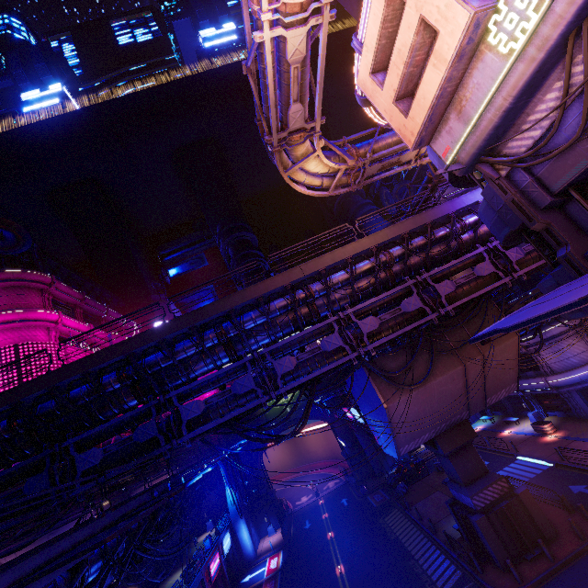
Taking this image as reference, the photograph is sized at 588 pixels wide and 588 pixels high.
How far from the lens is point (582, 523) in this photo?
17.6 meters

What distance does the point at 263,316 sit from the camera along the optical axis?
1521 centimetres

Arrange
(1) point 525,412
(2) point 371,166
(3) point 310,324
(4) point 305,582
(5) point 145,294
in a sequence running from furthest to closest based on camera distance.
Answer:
(5) point 145,294, (1) point 525,412, (4) point 305,582, (2) point 371,166, (3) point 310,324

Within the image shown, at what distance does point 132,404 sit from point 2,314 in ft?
73.2

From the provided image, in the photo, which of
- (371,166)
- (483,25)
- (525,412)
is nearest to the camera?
(483,25)

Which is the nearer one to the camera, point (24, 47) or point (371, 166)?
point (371, 166)

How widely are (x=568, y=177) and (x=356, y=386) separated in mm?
18147

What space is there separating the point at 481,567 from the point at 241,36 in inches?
3935

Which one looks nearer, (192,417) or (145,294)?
(192,417)

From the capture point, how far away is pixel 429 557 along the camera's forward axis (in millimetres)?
21438

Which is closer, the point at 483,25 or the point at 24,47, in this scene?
the point at 483,25

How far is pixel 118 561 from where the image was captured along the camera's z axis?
381 inches

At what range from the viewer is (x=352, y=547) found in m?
27.8

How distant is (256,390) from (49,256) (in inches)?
1741

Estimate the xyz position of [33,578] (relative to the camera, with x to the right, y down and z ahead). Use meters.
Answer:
(-4.97, 5.42, 5.61)

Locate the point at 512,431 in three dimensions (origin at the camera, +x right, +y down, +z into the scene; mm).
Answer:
(25605, 16118, 34500)

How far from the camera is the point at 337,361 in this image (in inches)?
594

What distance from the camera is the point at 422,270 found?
16969 mm

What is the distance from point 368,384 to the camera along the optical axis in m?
18.5

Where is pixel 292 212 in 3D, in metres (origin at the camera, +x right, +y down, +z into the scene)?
(-0.37, -21.99, 79.50)

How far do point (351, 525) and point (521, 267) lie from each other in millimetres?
31383

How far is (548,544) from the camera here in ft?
56.7

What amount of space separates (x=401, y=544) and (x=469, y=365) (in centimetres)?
1757
